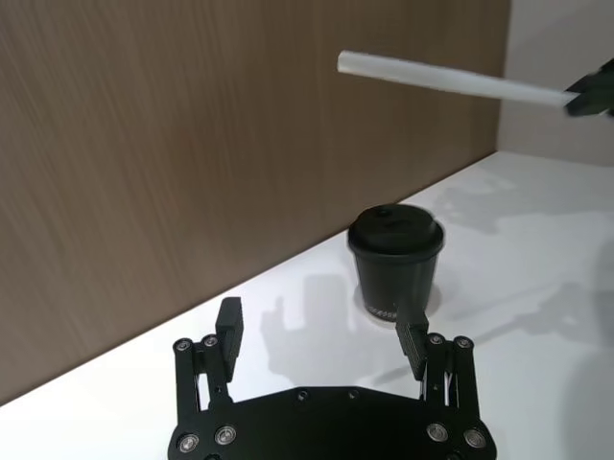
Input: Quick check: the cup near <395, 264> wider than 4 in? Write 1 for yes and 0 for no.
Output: 0
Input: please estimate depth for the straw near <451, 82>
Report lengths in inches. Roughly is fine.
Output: Maybe 7 in.
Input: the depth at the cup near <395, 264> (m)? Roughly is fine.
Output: I'd estimate 0.31 m.
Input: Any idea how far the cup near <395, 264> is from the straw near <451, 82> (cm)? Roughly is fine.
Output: Looks like 17 cm.
